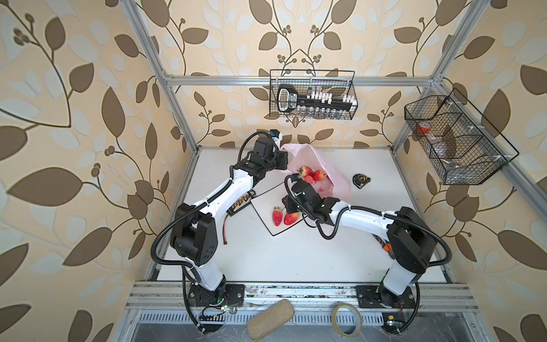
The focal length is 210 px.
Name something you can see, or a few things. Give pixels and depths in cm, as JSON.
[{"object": "black tape measure", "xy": [359, 180], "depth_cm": 104.5}, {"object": "black socket set tool", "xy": [288, 98], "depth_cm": 85.6}]
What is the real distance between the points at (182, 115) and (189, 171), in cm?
30.7
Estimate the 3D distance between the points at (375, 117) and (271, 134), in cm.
65.3
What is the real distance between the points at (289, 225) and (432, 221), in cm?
66.2
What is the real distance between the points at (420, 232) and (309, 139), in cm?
81.6
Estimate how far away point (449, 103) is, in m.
0.813
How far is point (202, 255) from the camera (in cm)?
47.0
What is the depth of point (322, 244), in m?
0.881
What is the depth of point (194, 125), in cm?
116.0
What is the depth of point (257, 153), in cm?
66.3
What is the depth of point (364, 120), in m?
1.115
